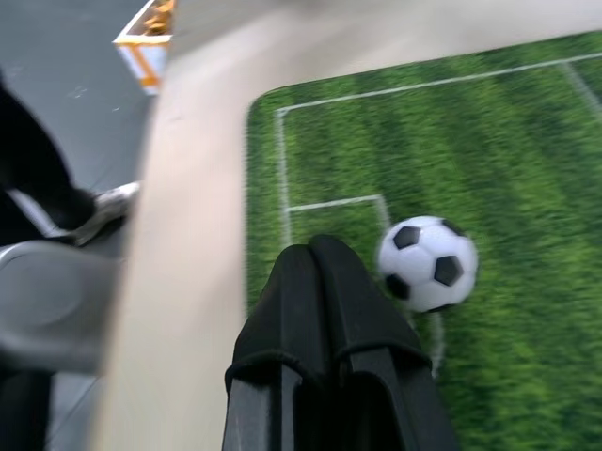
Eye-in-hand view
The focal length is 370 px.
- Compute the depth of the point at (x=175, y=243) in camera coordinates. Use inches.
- around 4.8 inches
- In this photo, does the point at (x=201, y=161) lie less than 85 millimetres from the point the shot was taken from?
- nope
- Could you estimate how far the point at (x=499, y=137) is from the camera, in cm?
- around 12.4 centimetres
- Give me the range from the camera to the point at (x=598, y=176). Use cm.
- around 11.1 centimetres
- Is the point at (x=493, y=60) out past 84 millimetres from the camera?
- yep
